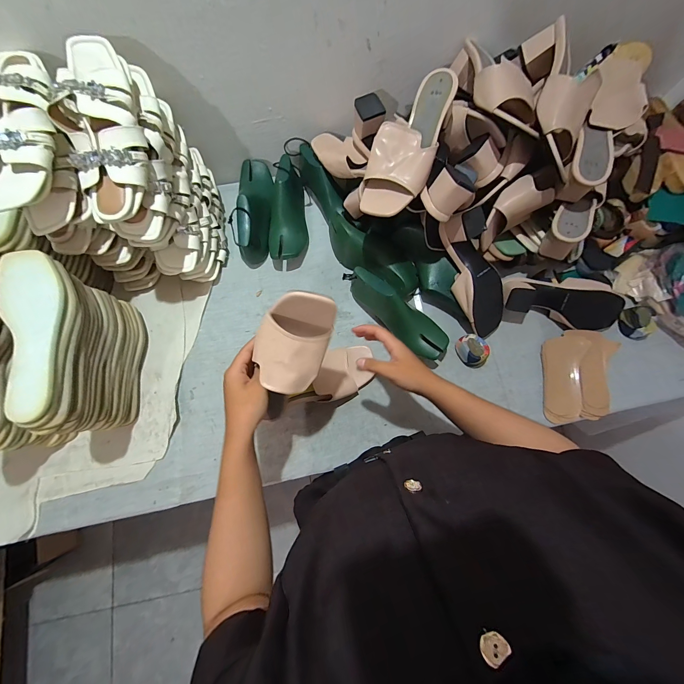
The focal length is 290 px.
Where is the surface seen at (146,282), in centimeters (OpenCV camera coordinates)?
(-41.0, -12.4, 61.7)

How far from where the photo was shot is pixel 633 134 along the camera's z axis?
0.523m

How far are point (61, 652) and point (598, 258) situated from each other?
80.72 inches

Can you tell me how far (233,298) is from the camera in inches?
25.04

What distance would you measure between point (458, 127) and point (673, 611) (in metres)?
0.626

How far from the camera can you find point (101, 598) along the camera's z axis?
1095mm

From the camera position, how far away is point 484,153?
1.631 ft

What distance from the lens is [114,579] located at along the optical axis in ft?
3.672

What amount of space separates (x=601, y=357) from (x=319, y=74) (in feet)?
2.454

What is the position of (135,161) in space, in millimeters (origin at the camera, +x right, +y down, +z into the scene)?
(-289, -252, 411)

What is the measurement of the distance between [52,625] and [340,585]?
1.626 m

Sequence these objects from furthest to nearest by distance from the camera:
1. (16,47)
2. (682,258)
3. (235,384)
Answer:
(682,258) → (16,47) → (235,384)

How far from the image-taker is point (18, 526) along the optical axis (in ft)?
1.652

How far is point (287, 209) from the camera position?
24.26 inches

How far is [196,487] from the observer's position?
21.04 inches

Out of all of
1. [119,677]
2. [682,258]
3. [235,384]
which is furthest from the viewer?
[119,677]

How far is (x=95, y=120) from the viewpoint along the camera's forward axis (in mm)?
407

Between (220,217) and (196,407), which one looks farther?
(220,217)

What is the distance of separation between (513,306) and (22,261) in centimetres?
80.1

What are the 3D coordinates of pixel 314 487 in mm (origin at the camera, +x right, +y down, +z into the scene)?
(-45, 239, 481)

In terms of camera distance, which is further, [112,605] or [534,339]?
[112,605]

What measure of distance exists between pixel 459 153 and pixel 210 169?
51.6 centimetres
